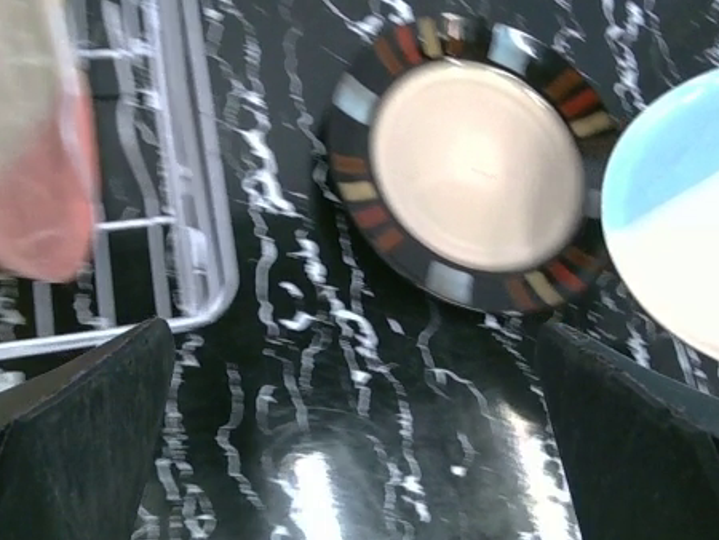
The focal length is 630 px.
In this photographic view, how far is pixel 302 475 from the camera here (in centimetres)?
35.5

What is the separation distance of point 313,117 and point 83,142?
0.151 meters

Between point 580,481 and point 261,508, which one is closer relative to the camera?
point 580,481

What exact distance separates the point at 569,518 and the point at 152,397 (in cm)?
33.5

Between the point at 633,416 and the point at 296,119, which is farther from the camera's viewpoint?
the point at 296,119

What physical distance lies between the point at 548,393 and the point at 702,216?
0.262 metres

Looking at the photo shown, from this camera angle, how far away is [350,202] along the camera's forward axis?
382 millimetres

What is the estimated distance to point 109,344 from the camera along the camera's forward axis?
12.4cm

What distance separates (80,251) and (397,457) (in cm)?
21.1

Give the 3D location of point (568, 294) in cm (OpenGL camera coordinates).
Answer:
(13.5, -1.6, -40.1)

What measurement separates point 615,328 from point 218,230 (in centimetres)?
28.1

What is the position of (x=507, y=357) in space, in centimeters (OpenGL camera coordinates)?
(9.7, -5.7, -40.9)

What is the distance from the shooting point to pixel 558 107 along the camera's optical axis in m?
0.457

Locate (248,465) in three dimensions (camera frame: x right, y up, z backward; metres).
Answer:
(-0.062, -0.109, -0.349)

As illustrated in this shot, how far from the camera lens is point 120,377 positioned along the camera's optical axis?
0.379ft

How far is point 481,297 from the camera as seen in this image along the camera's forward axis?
1.271 feet

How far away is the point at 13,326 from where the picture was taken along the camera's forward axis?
33.7 cm

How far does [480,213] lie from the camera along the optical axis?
1.384 feet

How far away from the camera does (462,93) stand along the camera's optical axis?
1.457 feet

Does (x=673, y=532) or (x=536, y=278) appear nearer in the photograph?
(x=673, y=532)

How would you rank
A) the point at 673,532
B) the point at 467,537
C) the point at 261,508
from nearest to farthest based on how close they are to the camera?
the point at 673,532
the point at 261,508
the point at 467,537

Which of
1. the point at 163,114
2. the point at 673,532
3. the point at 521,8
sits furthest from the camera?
the point at 521,8

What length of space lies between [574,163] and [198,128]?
0.869 feet
